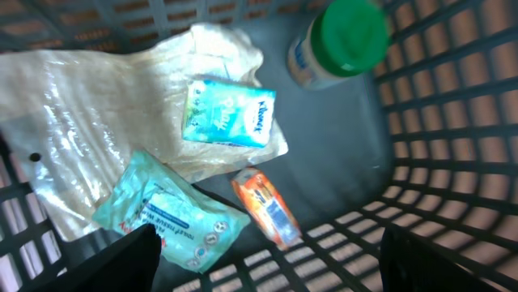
In this camera frame, the fingers aim at the green cap at (350, 36) once they move up.
Aligning the fingers with the crinkled wrapping at (92, 102), as seen in the wrist camera, takes a vertical move of 9 millimeters up.
Measured at the fingertips, my distance to the small orange packet at (257, 194) is 141 millimeters.
The forward distance from the fingertips along the gripper's axis to the green cap at (350, 36) is 170 millimeters.
Along where the gripper points, the separation between its tips and the wipes packet at (198, 224) is 116 millimeters.
The gripper's remaining advance to be level with the crinkled wrapping at (92, 102) is 143 millimeters.
The TCP must translate sideways to align with the wipes packet at (198, 224), by 56 millimeters left.
